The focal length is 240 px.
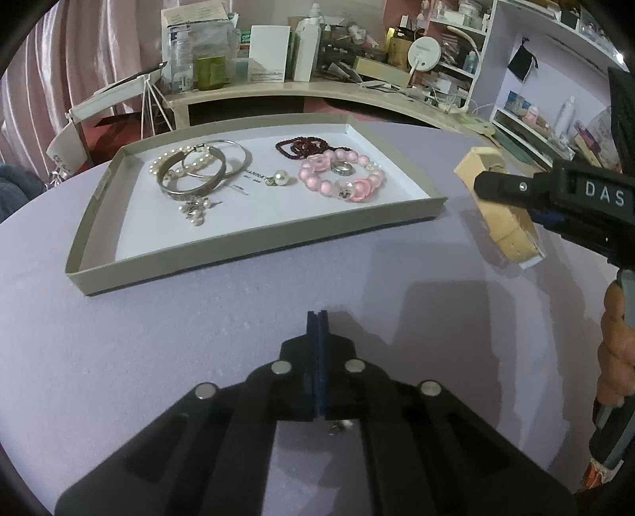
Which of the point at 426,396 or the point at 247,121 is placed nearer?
the point at 426,396

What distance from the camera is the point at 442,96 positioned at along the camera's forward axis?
2.268 feet

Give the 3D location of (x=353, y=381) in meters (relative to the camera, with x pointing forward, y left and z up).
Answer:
(0.073, -0.012, -0.040)

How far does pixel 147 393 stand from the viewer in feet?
0.30

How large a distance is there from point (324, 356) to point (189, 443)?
5.7 cm

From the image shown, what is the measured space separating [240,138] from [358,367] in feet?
0.90

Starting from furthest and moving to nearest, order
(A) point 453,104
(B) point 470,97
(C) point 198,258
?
(A) point 453,104, (B) point 470,97, (C) point 198,258

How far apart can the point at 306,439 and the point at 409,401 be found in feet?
0.19

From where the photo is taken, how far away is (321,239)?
6.69 inches

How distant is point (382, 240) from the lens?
178 mm

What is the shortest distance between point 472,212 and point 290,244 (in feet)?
0.68

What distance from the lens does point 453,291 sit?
0.16m

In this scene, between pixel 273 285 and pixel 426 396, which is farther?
pixel 273 285

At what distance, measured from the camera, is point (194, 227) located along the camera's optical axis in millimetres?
165

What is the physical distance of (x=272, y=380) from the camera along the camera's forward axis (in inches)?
2.89

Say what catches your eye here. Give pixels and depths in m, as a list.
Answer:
- cardboard tray (251,241): 0.141 m
- table (118,357): 0.097 m

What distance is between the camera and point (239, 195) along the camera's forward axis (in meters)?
0.19

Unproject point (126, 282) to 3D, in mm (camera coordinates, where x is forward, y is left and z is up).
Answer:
(121, 122, -14)
